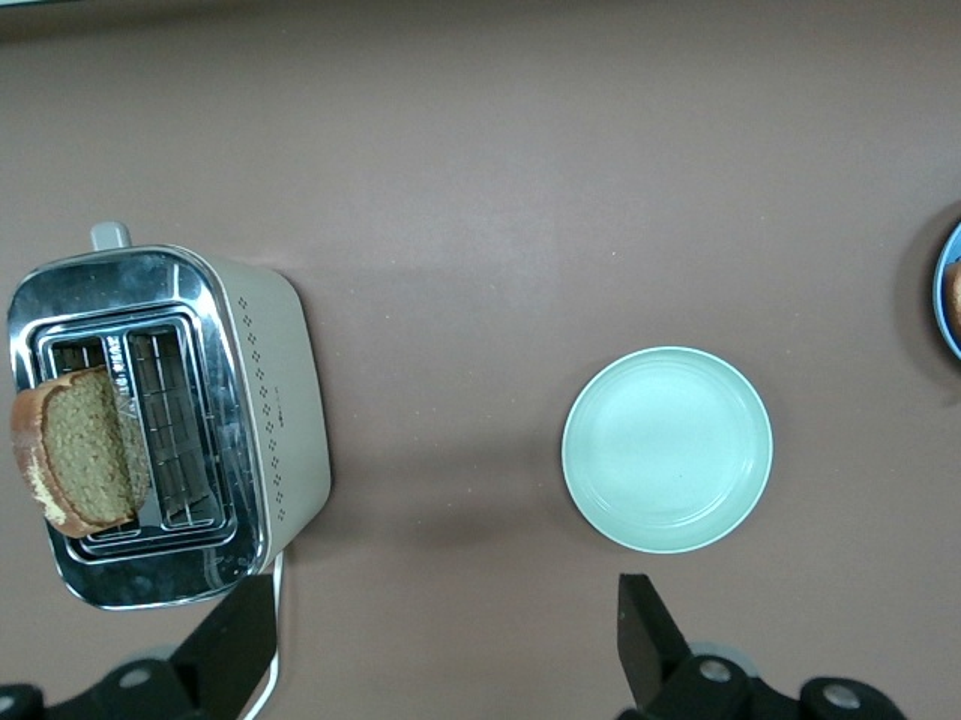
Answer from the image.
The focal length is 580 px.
### In this picture, how far from the camera is the bread at column 87, row 480?
(A) 36.8 cm
(B) 56.2 cm
(A) 36.8 cm

### In this picture, how far from the camera is the blue plate at column 668, row 443?
(A) 113.7 cm
(B) 56.4 cm
(B) 56.4 cm

### Please work out how wide the blue plate at column 668, row 443 is.
(A) 28.3 cm
(B) 14.1 cm
(C) 20.0 cm
(C) 20.0 cm

